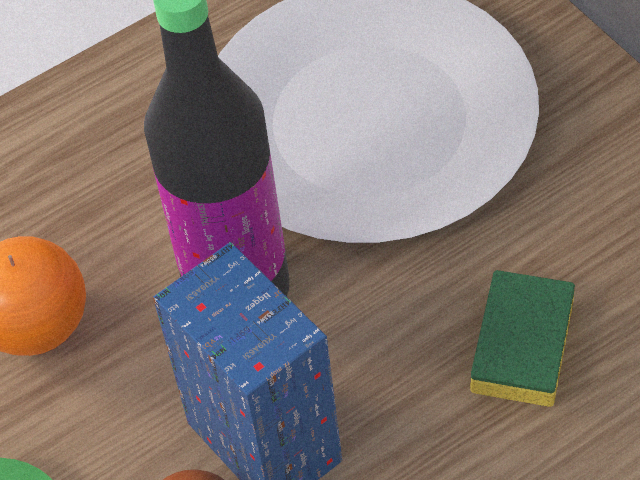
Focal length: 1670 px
1. which one closer to camera, the sponge at pixel column 522, row 338 or the box at pixel column 250, row 370? Answer in JSON.
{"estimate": "box"}
2. which one closer to camera, the spot at column 394, row 199 or the bottle at pixel column 211, row 150? Answer in JSON.
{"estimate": "bottle at pixel column 211, row 150"}
3. which one closer to camera, the spot at column 332, row 429 or the spot at column 456, row 107? Answer in JSON.
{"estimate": "spot at column 332, row 429"}
4. What's the depth of the spot at column 66, row 410 in this frame (cm)? A rough figure will do. Answer in JSON.
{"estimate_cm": 115}
5. What distance is the plate at pixel column 386, row 112 from the camera at (cm)? A rough figure will do. Answer in JSON.
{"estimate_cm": 127}
6. I need to know if the spot at column 342, row 335 is closer than 80 cm to the camera. Answer in JSON.
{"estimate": false}
